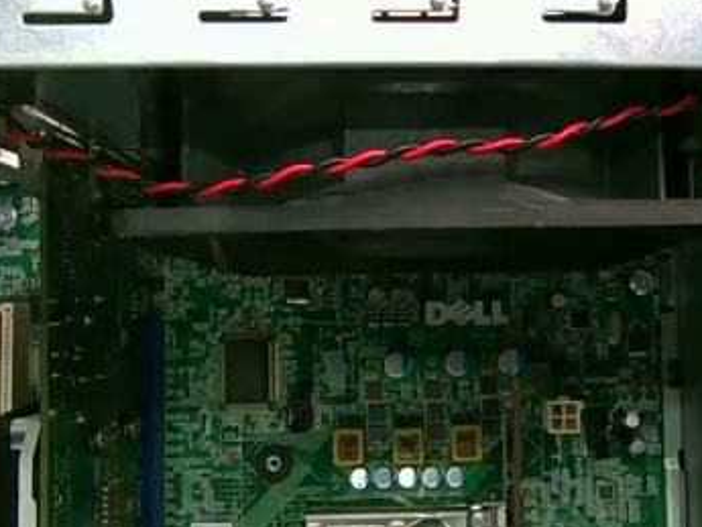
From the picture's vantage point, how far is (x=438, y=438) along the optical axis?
25.2cm

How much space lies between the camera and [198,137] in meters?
0.124

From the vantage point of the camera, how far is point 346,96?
4.66 inches

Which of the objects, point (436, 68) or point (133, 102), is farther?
point (133, 102)

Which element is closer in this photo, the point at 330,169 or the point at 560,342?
the point at 330,169

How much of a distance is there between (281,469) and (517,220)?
16.5 centimetres

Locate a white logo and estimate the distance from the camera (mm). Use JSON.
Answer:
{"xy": [466, 312], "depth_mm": 255}

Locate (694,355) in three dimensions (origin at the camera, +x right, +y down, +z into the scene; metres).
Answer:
(0.108, 0.029, 0.241)

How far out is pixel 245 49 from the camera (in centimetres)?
10.6

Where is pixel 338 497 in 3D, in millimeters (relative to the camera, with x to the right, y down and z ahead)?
(-3, 73, 254)

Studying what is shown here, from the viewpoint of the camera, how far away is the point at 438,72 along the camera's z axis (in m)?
0.111

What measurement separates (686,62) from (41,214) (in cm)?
14.7

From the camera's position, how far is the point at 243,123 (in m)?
0.124

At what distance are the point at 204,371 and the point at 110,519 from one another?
0.055m

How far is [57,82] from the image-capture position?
11.8 centimetres

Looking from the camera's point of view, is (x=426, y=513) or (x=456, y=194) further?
(x=426, y=513)

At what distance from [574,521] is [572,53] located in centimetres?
18.6

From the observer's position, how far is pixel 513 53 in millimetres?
103
